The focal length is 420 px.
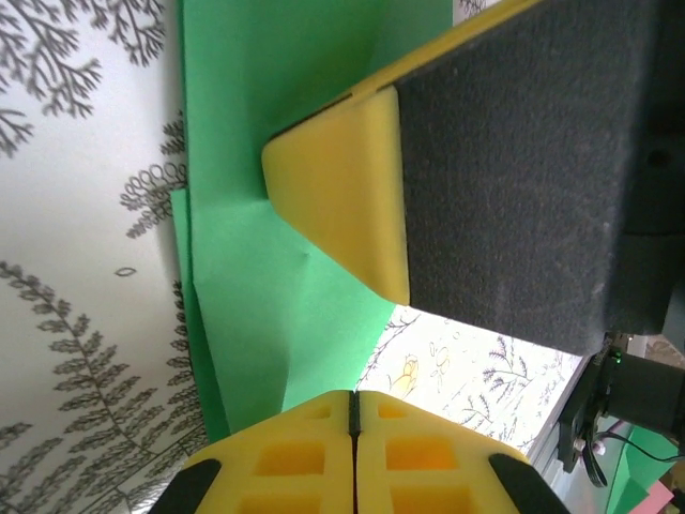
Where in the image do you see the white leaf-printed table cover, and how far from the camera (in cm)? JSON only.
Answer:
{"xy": [87, 214], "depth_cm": 6.9}

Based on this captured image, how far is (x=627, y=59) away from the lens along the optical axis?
1.97 inches

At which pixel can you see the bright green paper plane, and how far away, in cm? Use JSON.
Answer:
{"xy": [269, 311], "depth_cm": 9.9}

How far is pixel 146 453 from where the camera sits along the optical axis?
0.08 metres

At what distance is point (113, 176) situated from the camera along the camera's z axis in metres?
0.07

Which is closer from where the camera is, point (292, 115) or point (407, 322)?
point (292, 115)

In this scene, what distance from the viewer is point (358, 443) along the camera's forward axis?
6.8 cm

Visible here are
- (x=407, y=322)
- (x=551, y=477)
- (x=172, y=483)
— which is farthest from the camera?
(x=551, y=477)

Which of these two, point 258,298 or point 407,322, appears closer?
point 258,298

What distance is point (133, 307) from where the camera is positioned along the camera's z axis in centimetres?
7.7

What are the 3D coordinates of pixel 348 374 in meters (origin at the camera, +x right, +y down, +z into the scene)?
(0.001, 0.035, 0.125)

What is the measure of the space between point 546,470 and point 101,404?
36.9cm

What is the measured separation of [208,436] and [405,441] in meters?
0.05

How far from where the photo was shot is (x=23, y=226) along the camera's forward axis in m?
0.06

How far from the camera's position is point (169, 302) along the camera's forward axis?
82mm

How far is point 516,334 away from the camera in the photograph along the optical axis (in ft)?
0.23

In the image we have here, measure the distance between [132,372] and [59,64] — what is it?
5.4cm

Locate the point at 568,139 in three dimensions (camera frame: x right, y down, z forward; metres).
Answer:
(0.030, -0.016, 0.055)
